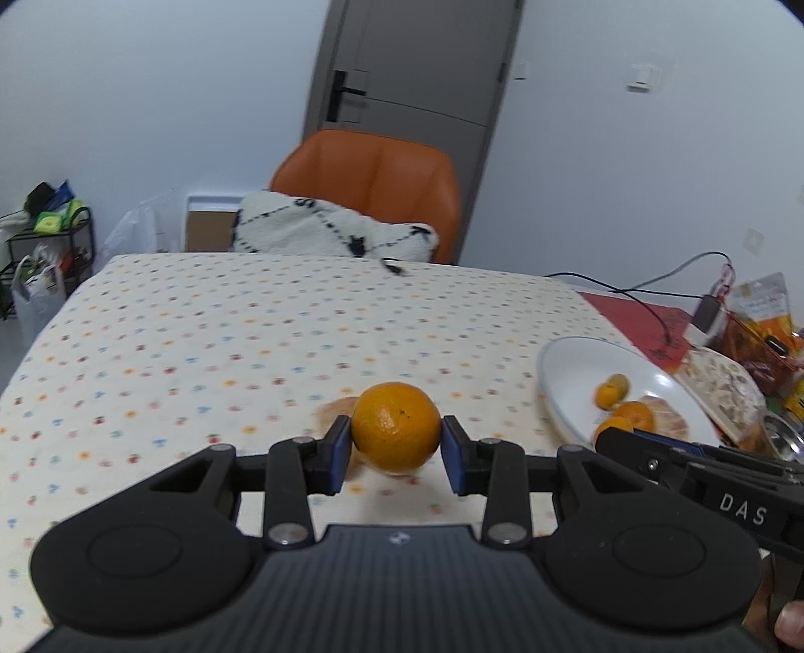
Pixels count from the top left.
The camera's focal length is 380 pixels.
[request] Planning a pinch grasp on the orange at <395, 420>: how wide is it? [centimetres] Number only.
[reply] 3.4
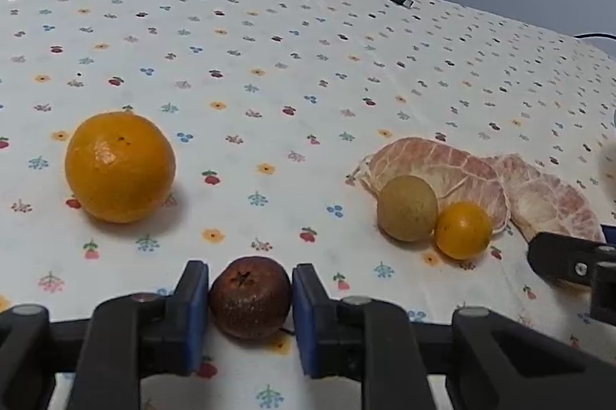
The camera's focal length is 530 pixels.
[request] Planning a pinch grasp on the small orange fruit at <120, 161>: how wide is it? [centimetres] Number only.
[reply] 3.7
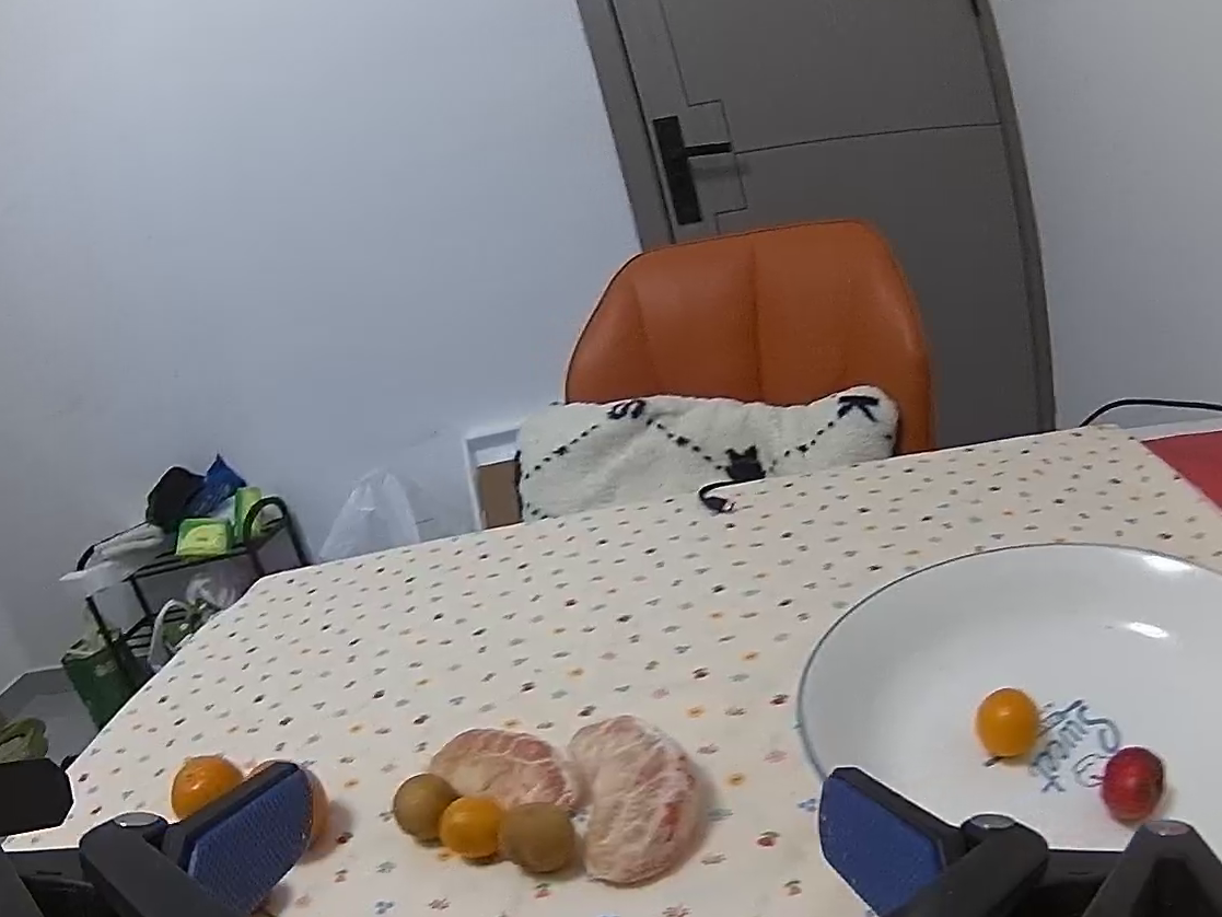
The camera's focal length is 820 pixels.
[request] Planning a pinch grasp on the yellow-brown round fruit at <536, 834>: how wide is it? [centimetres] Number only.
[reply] 2.7
